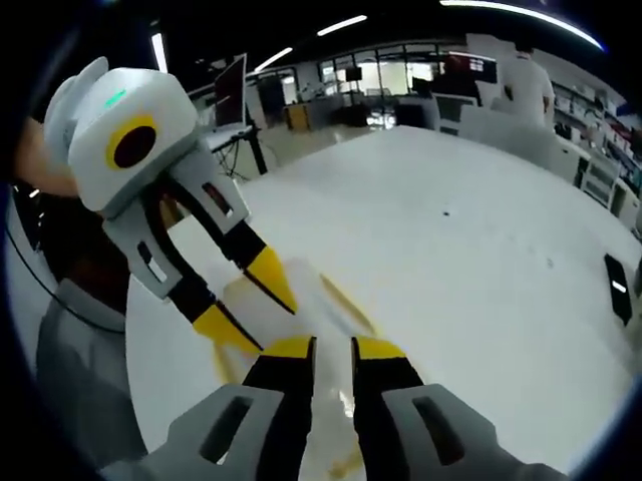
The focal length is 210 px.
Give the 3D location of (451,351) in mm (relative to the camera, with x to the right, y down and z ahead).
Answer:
(121, 106, 165)

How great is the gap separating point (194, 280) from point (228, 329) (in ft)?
0.12

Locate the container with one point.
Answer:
(301,302)

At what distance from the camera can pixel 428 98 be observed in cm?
309.7

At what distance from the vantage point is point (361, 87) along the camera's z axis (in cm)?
395.0

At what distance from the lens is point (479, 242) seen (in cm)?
26.3

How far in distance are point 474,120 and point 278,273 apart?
981 millimetres

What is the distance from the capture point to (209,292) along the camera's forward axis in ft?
0.38

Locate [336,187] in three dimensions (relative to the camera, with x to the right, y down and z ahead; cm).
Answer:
(1.6, -12.1, 44.8)

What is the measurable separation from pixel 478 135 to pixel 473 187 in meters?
0.53

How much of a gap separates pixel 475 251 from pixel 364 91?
16.925 feet

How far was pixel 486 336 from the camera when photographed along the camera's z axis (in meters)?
0.16

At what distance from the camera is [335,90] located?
4176mm

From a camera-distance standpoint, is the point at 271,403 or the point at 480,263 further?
the point at 480,263

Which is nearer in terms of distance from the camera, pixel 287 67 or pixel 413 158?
pixel 413 158

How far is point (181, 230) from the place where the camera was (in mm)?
445

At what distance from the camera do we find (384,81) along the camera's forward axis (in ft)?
12.15

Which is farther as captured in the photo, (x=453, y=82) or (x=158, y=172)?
(x=453, y=82)
